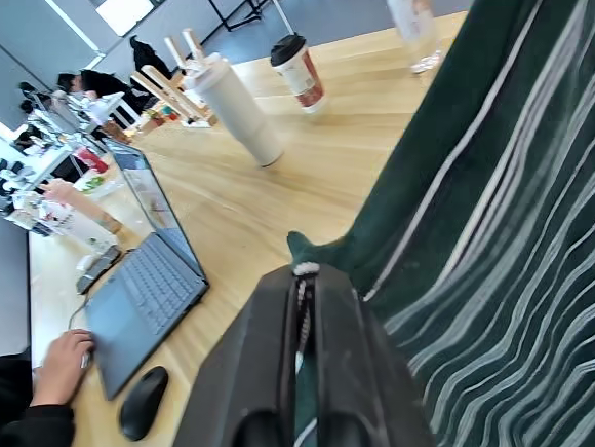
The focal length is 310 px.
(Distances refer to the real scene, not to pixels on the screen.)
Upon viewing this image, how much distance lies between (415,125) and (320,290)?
0.196ft

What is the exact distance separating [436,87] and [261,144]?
55.8cm

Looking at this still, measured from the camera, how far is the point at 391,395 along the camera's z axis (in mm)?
54

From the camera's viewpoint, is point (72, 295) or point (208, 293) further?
point (72, 295)

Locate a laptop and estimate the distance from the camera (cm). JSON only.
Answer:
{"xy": [144, 282], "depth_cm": 63.2}

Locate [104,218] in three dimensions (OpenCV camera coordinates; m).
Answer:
(-0.514, -0.013, 0.826)

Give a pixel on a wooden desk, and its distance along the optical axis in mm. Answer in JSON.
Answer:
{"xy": [267, 199], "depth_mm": 593}

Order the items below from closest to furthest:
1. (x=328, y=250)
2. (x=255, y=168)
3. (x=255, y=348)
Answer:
(x=255, y=348) → (x=328, y=250) → (x=255, y=168)

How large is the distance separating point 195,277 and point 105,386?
23.0 cm

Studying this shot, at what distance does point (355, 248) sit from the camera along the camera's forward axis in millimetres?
102

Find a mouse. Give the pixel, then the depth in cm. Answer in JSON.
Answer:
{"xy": [142, 402], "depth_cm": 42.2}

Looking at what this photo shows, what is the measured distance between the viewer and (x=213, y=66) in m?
0.554

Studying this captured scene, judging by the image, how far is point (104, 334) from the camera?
0.600 meters

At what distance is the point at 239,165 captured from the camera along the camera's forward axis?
725 mm

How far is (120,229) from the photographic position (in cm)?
87.0

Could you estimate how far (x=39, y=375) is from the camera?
545 mm

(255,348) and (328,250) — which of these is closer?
(255,348)

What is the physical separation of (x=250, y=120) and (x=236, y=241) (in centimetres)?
23.4

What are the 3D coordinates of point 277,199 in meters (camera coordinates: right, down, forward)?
(-0.037, -0.043, 0.578)

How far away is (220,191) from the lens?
706mm

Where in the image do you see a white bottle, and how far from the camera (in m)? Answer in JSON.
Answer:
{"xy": [238, 108], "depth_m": 0.586}

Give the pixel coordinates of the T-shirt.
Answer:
(494, 231)

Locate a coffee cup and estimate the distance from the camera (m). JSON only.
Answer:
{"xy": [296, 70], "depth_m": 0.627}
